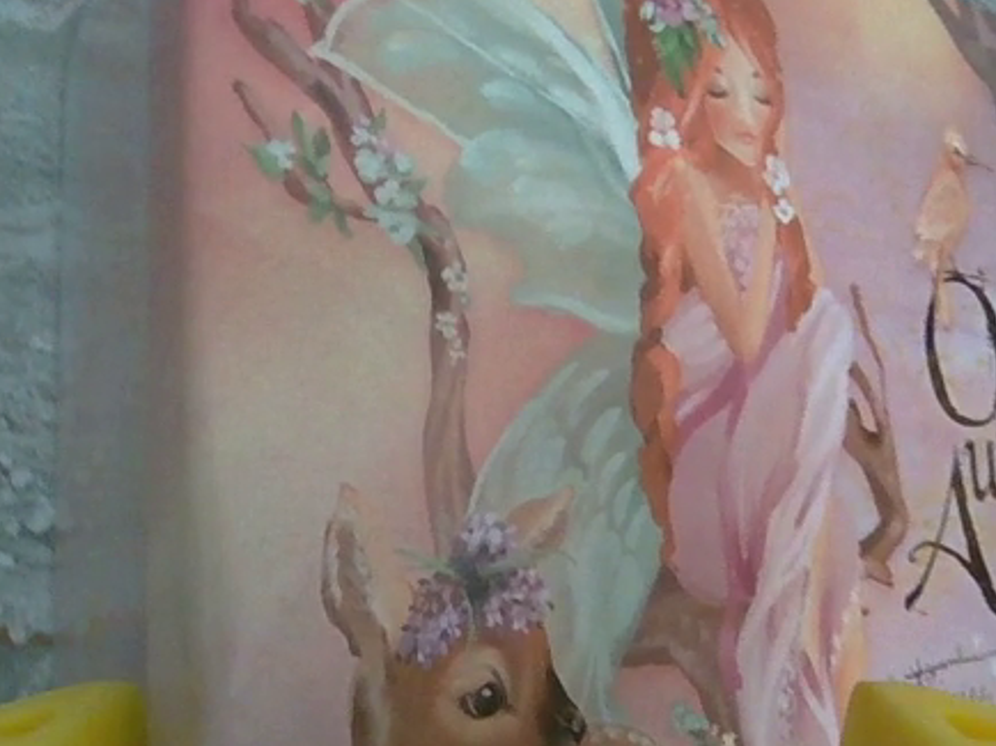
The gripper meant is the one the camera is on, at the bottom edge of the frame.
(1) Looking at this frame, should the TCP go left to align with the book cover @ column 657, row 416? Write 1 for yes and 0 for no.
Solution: 0
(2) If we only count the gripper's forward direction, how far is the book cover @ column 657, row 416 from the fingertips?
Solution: 2.9cm
